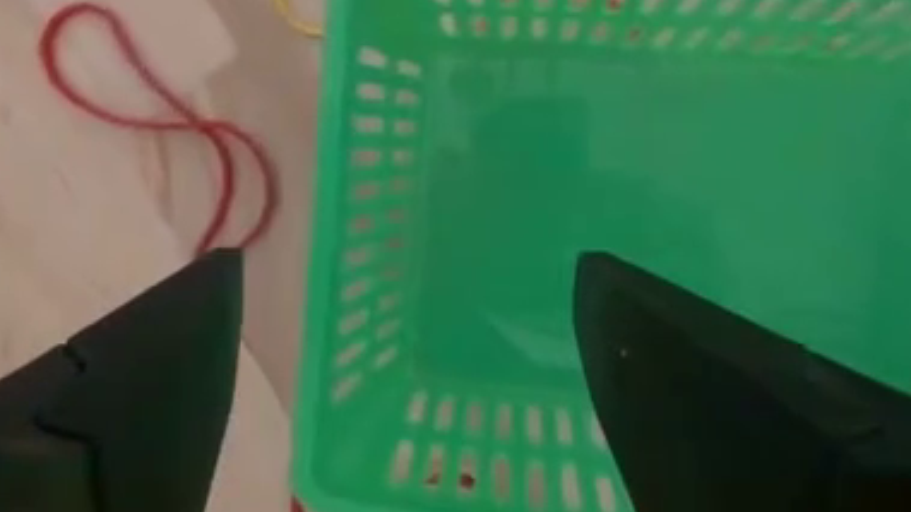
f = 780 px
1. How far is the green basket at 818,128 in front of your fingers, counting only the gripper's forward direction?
0.082 meters
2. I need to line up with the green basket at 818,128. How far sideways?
0.103 meters right
